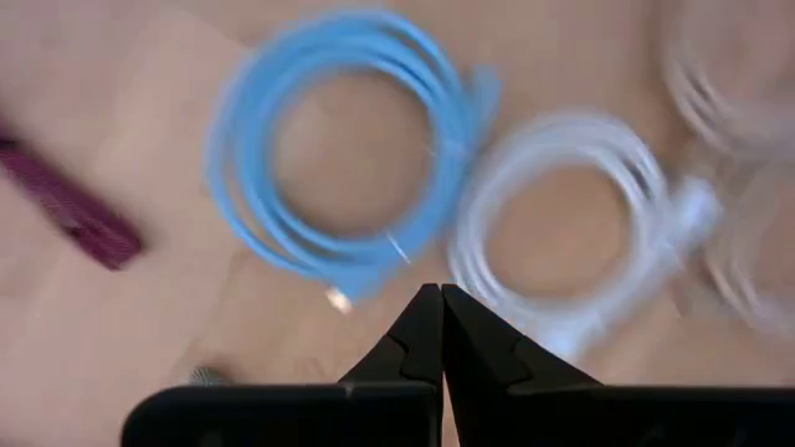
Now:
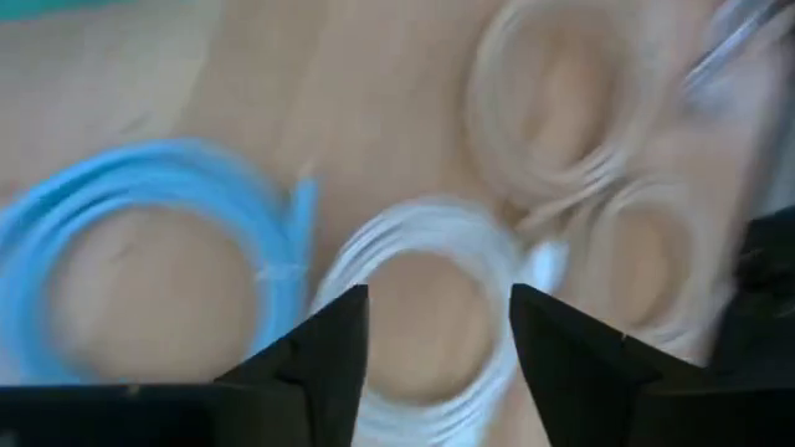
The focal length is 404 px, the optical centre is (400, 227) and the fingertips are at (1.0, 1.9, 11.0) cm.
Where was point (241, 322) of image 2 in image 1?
[408, 186]
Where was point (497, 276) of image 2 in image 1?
[642, 199]
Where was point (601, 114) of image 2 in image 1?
out of view
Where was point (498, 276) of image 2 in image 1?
[643, 199]
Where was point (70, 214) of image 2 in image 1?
[303, 62]
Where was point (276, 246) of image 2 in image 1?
[455, 125]
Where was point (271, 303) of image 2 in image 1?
[440, 176]
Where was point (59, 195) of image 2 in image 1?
[298, 44]
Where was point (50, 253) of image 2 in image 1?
[283, 94]
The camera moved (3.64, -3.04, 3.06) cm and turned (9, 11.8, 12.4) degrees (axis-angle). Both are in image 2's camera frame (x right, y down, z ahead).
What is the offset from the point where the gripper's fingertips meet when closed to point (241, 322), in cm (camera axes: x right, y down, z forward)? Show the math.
Match in image 1: (408, 186)
Lens distortion: small
Without the rotation = (408, 186) rotated by (-9, -11.8, -12.4) degrees = (322, 258)
Disparity in x = 322 - 241 = 81 px
Pixels from centre = 322 - 400 = -78 px
Depth = (focal length × move right - pixels from centre × move ahead) / disparity = (404 × 3.64 - (-78) × 3.06) / 81 = (1470.56 - (-238.68)) / 81 = 1709.24 / 81 = 21.1 cm
Right of the camera = (x - centre x) × depth / focal length = (241 - 400) × 21.1 / 404 = -8.3 cm
Down from the camera = (y - centre y) × depth / focal length = (322 - 227) × 21.1 / 404 = 5.0 cm
Offset = (right, down, depth) - fingertips = (-8.3, 5.0, 21.1) - (1.0, 1.9, 11.0) = (-9.3, 3.1, 10.1) cm
Would the fingertips close on that exact spot? no
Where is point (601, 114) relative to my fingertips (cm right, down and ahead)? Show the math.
Match in image 1: out of view, so can't triangulate
Depth ≈ 27.9 cm
Right of the camera ≈ 14.0 cm
Down from the camera ≈ -7.9 cm
Offset = (right, down, depth) - fingertips = (14.0, -7.9, 27.9) - (1.0, 1.9, 11.0) = (13.0, -9.8, 16.9) cm
Would the fingertips close on that exact spot? no
